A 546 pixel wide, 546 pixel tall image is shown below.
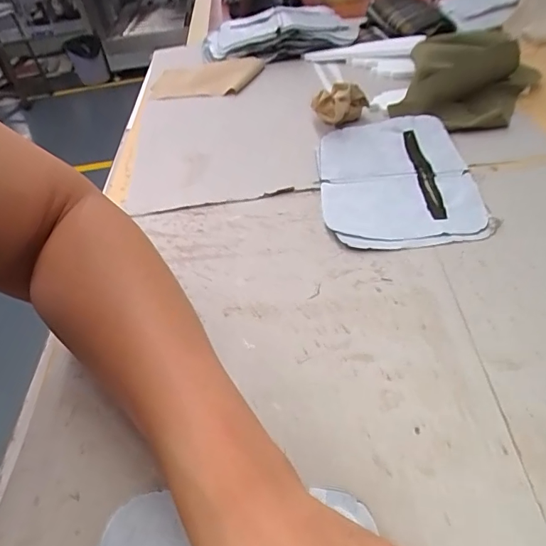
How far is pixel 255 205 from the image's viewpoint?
427 millimetres

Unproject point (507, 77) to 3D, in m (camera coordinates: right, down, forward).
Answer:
(0.258, -0.215, 0.506)

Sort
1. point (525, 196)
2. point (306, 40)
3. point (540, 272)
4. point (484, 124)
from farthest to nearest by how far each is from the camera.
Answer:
point (306, 40), point (484, 124), point (525, 196), point (540, 272)

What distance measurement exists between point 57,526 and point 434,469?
0.192 metres

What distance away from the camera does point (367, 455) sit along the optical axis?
0.790 ft

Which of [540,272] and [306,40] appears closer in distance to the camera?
[540,272]

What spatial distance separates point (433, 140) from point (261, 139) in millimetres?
257

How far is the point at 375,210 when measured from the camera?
404mm

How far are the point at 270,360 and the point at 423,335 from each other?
3.98 inches

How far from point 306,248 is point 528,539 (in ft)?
0.773

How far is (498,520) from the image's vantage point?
21.6 cm

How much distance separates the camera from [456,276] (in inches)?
13.26

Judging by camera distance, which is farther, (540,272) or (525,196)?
(525,196)

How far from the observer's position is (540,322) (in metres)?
0.290

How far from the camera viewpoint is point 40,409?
0.278m

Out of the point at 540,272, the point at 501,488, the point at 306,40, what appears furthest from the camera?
the point at 306,40

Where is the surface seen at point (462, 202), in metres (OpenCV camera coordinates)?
(0.160, -0.059, 0.388)

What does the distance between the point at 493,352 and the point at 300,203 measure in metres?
0.213

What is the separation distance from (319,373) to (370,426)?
45 millimetres

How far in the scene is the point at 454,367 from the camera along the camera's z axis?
0.910 feet

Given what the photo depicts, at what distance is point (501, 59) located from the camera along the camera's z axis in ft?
1.553

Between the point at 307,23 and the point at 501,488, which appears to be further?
the point at 307,23

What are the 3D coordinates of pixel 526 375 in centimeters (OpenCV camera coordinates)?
(14.7, 6.0, 26.7)
